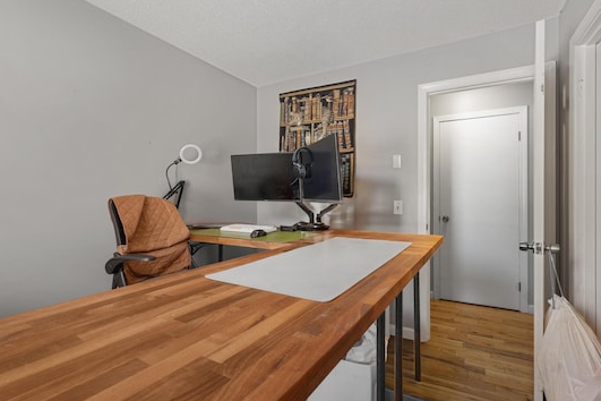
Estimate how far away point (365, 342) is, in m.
1.438
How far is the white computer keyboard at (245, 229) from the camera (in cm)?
195.0
